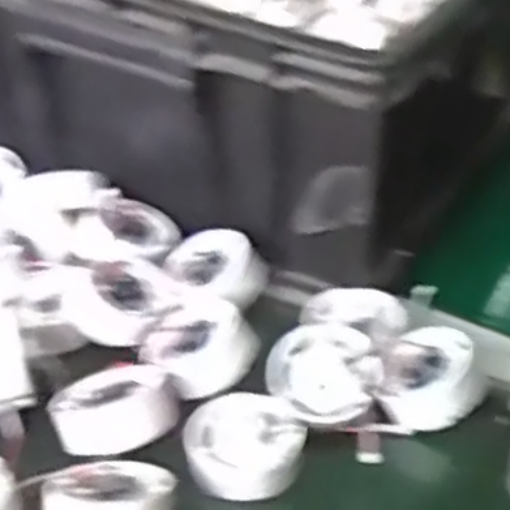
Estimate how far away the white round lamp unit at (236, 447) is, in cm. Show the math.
Edges: (181, 440), (306, 440)
Real span ≈ 6.5 cm
Apparent span = 306 − 181 = 125 px
Focal length ≈ 930 px
Depth = focal length × real span ÷ apparent span = 930 × 6.5 ÷ 125 = 48.4 cm
